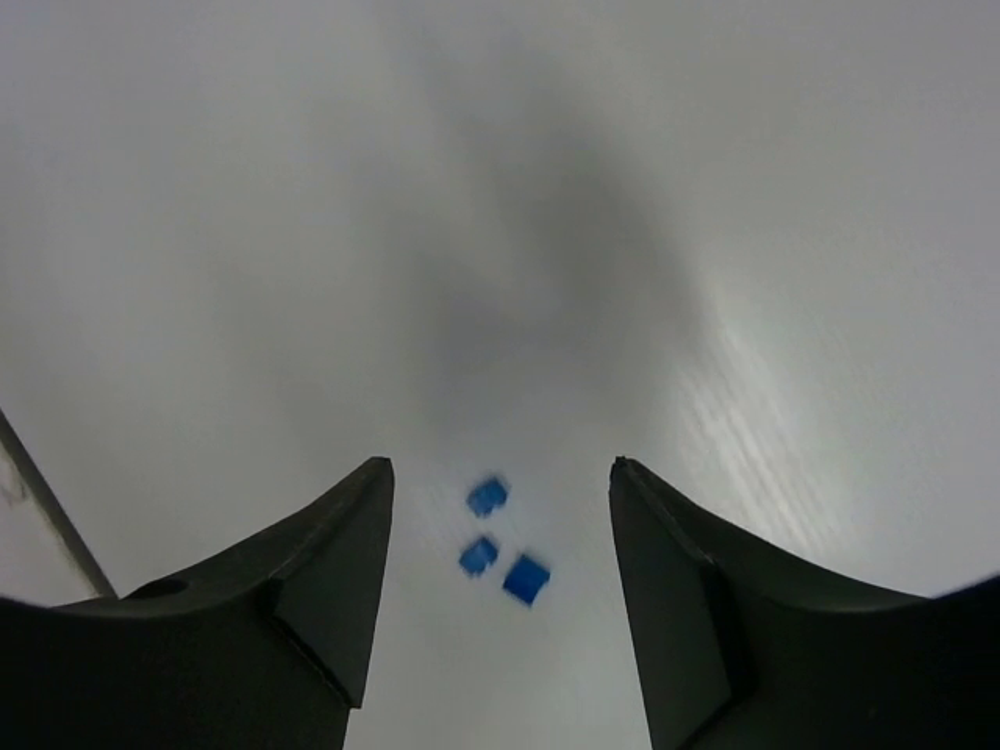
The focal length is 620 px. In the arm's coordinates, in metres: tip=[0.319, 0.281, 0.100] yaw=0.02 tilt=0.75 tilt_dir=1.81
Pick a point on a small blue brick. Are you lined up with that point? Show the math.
Small blue brick: at (525, 578)
Going straight down, the gripper lands at: (558, 399)
Offset right in the picture ≈ -0.014 m
Offset up in the picture ≈ -0.081 m
Picture right, in the arm's axes = (cos(yaw), sin(yaw)) = (cos(0.02), sin(0.02)) = (1.000, 0.020)
Picture up, in the arm's axes = (-sin(yaw), cos(yaw)) = (-0.020, 1.000)
Move = offset right × picture right + offset up × picture up = -0.014 × (1.000, 0.020) + (-0.081) × (-0.020, 1.000) = (-0.012, -0.081) m
New position = tip + move = (0.319, 0.281) + (-0.012, -0.081) = (0.307, 0.200) m
Length of the move = √((-0.012)² + (-0.081)²) = 0.082 m
Lined up (within 0.02 m)? 0.082 ≥ 0.02, so no
